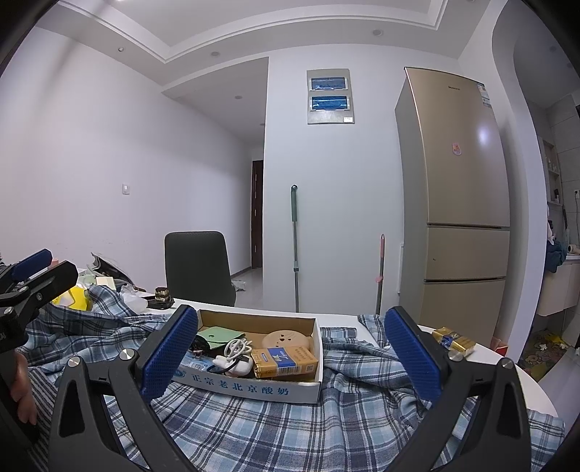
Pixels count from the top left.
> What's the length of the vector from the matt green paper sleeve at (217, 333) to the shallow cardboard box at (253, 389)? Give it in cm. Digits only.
16.3
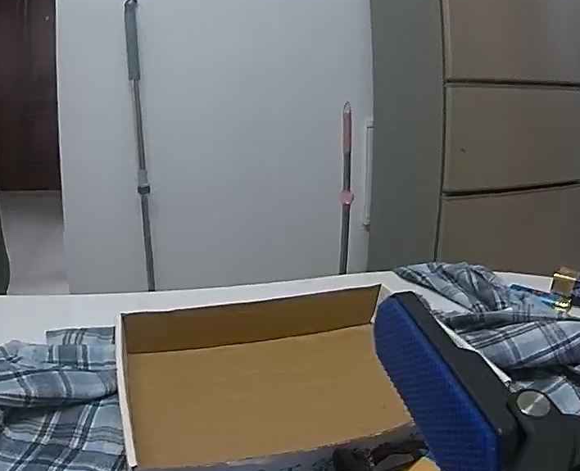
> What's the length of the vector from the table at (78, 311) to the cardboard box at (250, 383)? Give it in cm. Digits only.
21.3
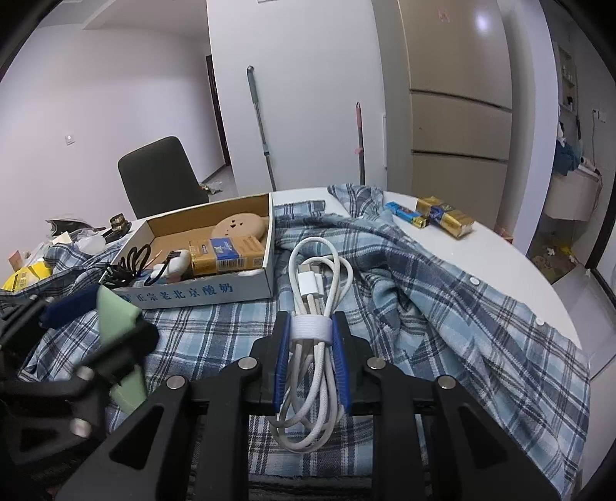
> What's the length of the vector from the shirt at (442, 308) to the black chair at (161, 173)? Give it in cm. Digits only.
119.2
